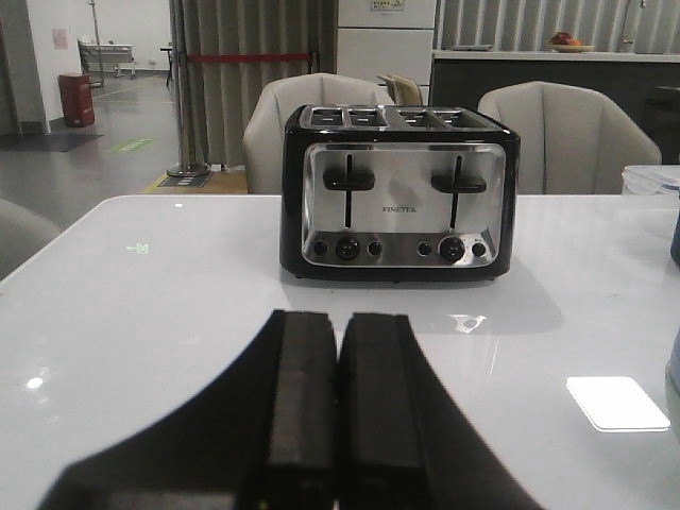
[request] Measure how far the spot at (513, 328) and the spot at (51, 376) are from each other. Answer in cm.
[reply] About 41.2 centimeters
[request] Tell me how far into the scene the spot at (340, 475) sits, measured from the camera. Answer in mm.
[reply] About 72 millimeters
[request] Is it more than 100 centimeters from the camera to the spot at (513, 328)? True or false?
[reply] False
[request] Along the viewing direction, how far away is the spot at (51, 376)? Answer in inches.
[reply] About 16.8 inches
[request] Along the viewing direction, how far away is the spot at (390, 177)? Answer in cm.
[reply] About 55.2 centimeters
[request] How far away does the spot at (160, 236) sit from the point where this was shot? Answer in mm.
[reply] About 725 millimeters
